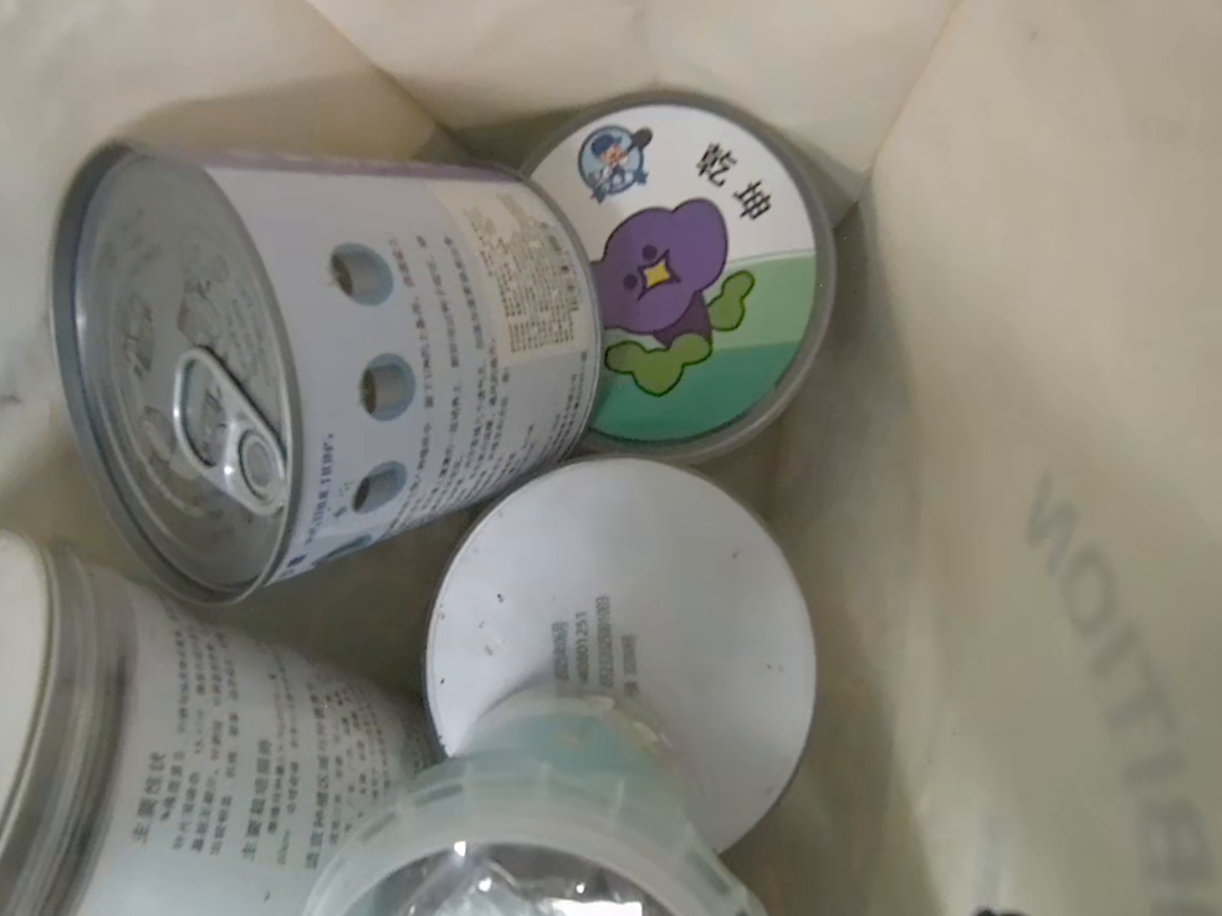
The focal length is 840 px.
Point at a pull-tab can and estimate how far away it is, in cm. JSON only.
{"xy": [323, 329], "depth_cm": 13.1}
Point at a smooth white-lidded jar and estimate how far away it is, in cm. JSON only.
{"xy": [75, 764], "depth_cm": 12.6}
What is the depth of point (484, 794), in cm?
11.1
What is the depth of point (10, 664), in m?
0.130
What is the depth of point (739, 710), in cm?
17.7
